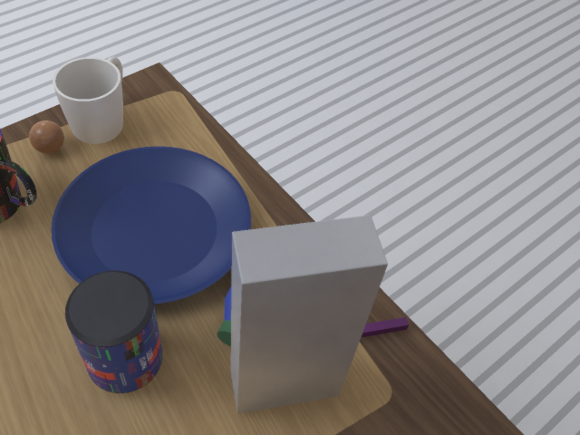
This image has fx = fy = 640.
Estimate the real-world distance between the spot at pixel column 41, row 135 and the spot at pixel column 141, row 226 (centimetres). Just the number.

16.8

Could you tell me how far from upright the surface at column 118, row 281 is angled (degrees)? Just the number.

90

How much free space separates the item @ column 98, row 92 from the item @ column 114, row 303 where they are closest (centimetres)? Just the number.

25.3

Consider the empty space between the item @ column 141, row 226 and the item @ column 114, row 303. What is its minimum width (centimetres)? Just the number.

1.2

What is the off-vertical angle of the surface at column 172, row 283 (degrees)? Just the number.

64

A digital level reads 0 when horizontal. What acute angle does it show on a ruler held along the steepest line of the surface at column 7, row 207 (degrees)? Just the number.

85

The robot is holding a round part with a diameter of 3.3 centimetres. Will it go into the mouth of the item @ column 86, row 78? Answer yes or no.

Yes

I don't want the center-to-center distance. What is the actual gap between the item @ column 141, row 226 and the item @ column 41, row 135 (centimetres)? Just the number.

5.7

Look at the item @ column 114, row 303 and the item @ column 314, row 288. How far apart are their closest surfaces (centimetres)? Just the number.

6.8

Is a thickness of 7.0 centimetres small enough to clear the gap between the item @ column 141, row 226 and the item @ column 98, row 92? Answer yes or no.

No

